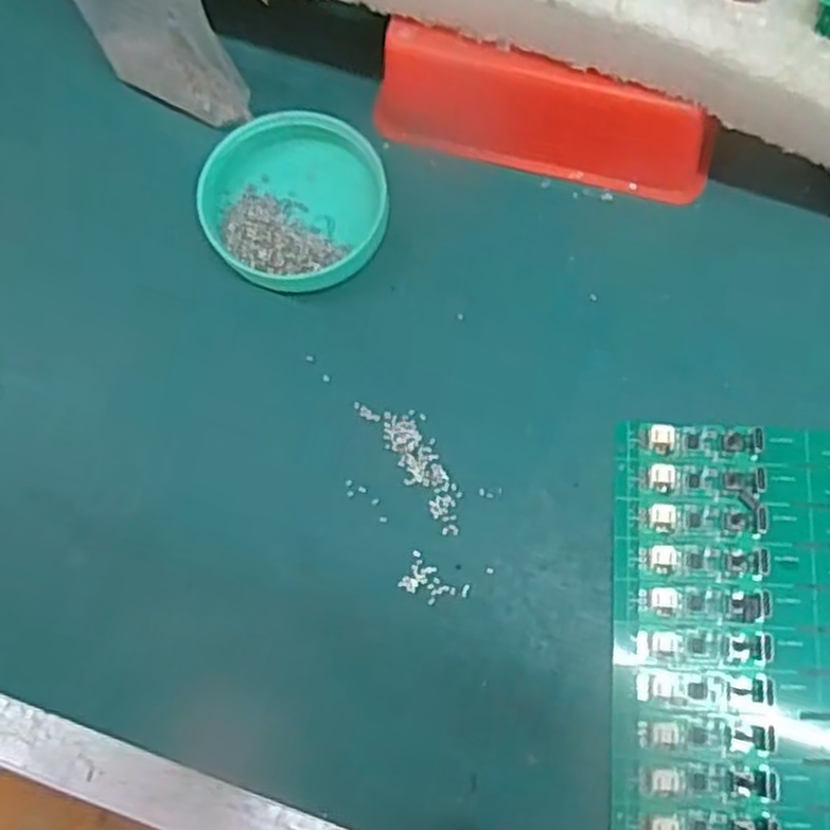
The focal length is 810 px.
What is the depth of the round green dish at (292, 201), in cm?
29.5
